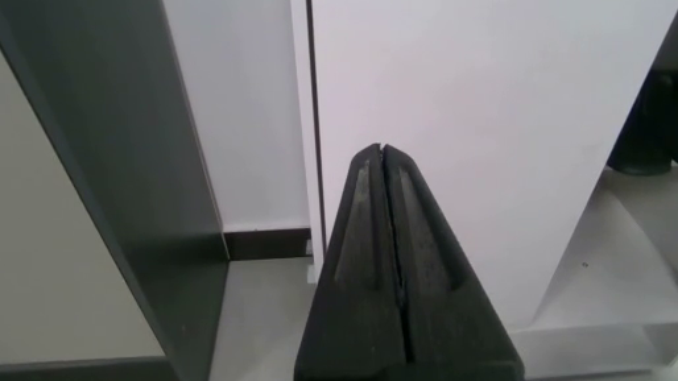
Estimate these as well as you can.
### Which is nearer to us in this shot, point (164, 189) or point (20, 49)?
Point (20, 49).

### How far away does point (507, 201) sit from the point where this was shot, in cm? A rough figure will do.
36 centimetres.

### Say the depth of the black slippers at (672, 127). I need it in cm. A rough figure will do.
43 centimetres.

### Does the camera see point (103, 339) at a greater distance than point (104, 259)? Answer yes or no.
Yes.

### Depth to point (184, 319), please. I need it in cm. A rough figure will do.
53 centimetres.

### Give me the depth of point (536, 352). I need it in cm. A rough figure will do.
59 centimetres.

